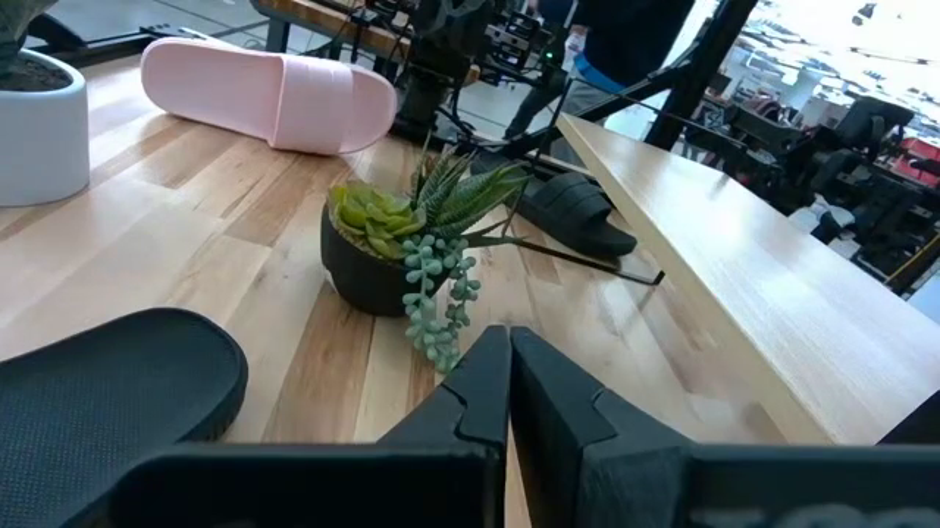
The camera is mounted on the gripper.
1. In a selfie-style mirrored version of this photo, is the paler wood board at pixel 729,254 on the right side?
no
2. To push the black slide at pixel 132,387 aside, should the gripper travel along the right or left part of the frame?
left
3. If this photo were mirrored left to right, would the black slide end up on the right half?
yes
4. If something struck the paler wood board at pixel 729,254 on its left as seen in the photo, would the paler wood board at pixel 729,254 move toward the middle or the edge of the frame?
the edge
